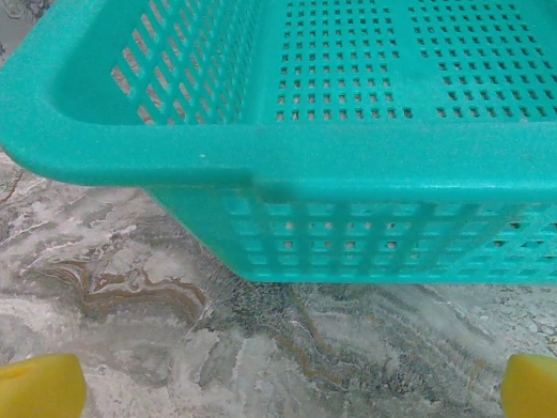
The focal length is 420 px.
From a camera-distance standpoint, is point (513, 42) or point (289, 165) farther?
point (513, 42)

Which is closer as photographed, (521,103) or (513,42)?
(521,103)

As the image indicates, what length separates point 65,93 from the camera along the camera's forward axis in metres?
0.097

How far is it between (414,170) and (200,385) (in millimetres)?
120

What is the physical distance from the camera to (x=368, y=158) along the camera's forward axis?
0.229ft

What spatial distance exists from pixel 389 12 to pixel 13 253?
0.287 metres

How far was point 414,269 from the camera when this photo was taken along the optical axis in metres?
0.146

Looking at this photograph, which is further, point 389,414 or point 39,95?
point 389,414

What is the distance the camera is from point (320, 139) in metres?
0.072

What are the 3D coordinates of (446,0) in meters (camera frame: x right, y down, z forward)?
(0.127, -0.157, 0.316)

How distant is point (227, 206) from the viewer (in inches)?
4.13

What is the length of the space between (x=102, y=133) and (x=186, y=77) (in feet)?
0.314

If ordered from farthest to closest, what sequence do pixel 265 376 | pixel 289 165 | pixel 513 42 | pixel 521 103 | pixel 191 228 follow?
pixel 513 42 > pixel 521 103 > pixel 265 376 > pixel 191 228 > pixel 289 165

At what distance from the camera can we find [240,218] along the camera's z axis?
0.367 feet

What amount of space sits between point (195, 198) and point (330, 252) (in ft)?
0.166

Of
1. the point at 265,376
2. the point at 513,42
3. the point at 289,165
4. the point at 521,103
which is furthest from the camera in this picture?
the point at 513,42

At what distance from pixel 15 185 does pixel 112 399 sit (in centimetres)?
13.9

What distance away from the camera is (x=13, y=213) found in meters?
0.215

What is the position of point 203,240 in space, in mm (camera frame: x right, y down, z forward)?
(-24, 10, 137)

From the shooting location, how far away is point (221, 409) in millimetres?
145

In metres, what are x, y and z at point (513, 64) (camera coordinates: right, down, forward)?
(0.145, -0.089, 0.256)

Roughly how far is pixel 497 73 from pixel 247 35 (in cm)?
15.3

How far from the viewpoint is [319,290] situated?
0.172 metres
